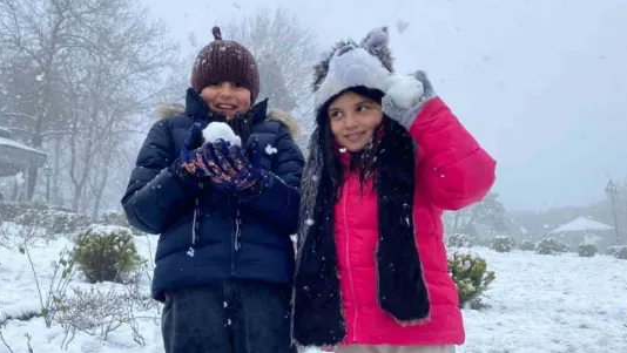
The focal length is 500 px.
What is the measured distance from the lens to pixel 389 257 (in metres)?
1.85

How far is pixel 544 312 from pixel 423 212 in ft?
22.3

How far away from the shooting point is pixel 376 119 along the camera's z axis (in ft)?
6.75

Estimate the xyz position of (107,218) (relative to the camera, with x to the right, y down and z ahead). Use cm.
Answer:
(-701, 144, 1654)

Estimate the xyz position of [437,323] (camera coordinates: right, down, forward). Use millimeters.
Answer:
(448, 534, 1828)

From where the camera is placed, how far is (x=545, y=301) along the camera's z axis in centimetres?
882

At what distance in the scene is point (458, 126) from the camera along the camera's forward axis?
184 cm

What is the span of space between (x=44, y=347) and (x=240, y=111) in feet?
11.6

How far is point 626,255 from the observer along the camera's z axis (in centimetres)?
2066

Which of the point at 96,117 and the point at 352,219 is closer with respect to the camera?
the point at 352,219

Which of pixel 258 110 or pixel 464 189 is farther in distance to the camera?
pixel 258 110

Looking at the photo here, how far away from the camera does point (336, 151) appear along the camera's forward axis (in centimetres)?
216

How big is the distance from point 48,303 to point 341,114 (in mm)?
4707

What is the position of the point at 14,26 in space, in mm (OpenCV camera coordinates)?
(-14050, -7071, 22902)

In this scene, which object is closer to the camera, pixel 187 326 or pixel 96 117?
pixel 187 326

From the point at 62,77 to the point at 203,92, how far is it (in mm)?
25428

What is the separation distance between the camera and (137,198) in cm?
180

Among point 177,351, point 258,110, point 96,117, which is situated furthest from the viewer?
point 96,117

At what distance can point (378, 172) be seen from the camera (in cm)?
200

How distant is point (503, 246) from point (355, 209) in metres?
20.7

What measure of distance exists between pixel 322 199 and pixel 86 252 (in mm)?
6370

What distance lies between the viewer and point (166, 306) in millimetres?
1853

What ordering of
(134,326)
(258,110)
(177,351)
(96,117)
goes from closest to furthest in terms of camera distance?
(177,351) → (258,110) → (134,326) → (96,117)
